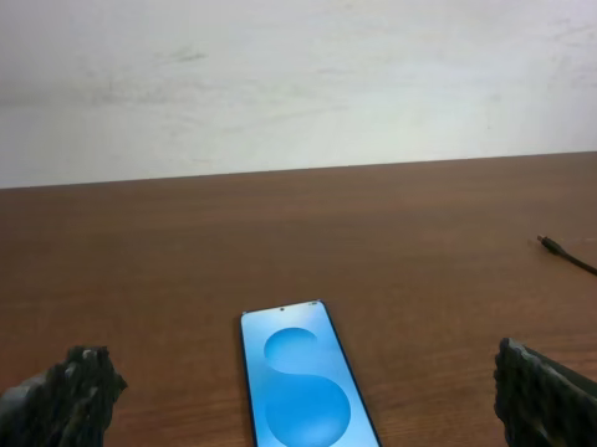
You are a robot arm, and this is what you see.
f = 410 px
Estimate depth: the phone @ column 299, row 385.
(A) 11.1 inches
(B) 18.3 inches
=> A
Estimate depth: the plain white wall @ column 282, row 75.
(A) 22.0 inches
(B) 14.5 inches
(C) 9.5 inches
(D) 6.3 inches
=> A
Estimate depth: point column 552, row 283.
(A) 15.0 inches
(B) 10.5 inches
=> A
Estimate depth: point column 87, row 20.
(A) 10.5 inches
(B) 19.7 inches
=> B
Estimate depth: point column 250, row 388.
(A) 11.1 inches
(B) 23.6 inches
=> A
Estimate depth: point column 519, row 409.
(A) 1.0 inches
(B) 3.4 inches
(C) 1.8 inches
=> B
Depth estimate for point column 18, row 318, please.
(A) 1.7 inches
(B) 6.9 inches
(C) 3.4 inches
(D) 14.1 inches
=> D
